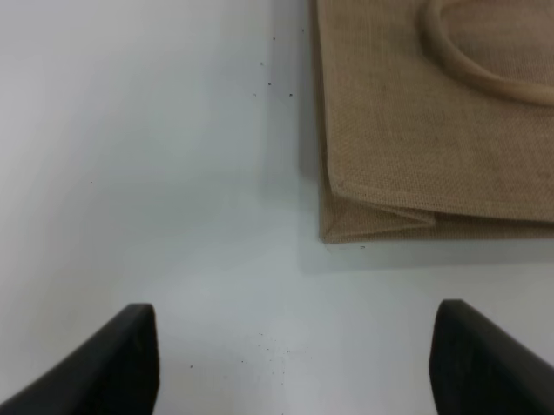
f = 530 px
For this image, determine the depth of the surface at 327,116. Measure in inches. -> Approx. 14.8 inches.
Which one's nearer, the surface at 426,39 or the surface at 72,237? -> The surface at 72,237.
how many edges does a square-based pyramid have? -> a square-based pyramid has eight edges.
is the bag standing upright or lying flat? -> it's lying flat.
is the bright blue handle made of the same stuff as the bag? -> the handle isn't blue, it's a brown shade.
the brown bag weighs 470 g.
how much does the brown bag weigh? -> it weighs 470 g.
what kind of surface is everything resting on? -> it's a smooth, pale surface with a few dark specks on it.
